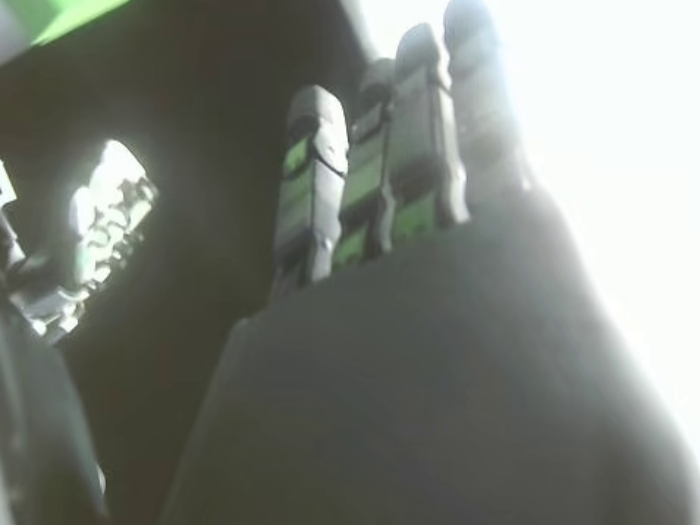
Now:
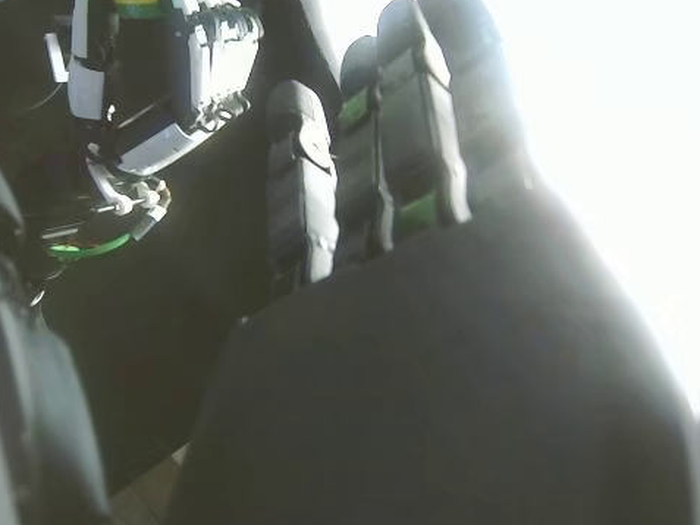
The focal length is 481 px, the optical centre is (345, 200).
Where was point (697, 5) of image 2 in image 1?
out of view
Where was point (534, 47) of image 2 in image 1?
[632, 55]
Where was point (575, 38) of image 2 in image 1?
[689, 43]
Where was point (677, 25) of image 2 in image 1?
out of view
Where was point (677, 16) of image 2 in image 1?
out of view
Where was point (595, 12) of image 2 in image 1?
out of view
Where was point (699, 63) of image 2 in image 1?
out of view
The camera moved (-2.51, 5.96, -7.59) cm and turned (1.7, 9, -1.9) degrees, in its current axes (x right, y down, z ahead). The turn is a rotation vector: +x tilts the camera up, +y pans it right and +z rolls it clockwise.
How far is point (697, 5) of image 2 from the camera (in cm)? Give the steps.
In image 1: out of view, so can't triangulate
Depth: about 39.1 cm
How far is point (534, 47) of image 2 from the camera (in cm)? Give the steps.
In image 1: (632, 55)
Lens distortion: small
With the camera's turn undone = (632, 55) rotated by (-1.7, -9, 1.9) degrees = (540, 88)
Disparity in y = 88 - 47 = 41 px
Pixels from centre = 88 - 200 = -112 px
Depth = (focal length * move down - pixels from centre * move ahead) / disparity = (481 * 5.96 - (-112) * (-7.59)) / 41 = (2866.76 - 850.08) / 41 = 2016.68 / 41 = 49.2 cm
